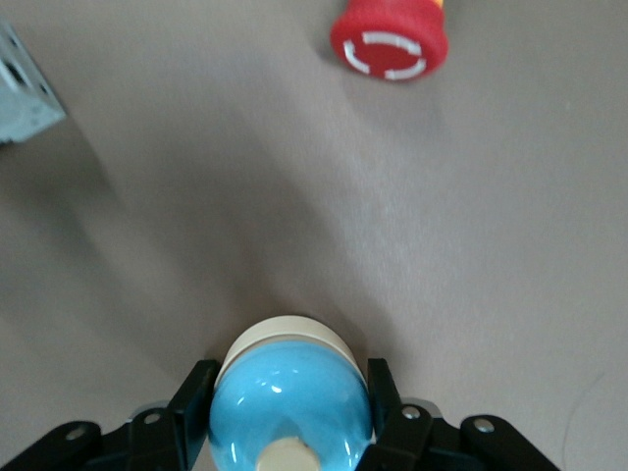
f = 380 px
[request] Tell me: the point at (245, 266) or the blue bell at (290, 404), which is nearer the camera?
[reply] blue bell at (290, 404)
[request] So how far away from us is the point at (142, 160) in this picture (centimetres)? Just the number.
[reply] 14.0
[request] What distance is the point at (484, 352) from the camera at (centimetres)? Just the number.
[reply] 15.7
